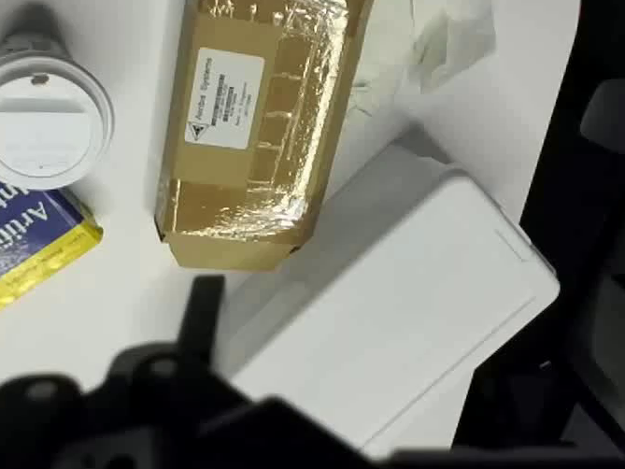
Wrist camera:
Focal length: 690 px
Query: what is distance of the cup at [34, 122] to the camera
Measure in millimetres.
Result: The depth is 410 mm.
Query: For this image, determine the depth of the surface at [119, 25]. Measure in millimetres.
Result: I'd estimate 522 mm.
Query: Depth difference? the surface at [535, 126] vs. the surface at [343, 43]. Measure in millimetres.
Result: The surface at [535, 126] is farther by 193 mm.
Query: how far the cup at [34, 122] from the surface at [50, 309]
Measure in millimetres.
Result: Close to 267 mm.
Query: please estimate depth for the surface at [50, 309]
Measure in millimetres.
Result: It's roughly 627 mm from the lens.
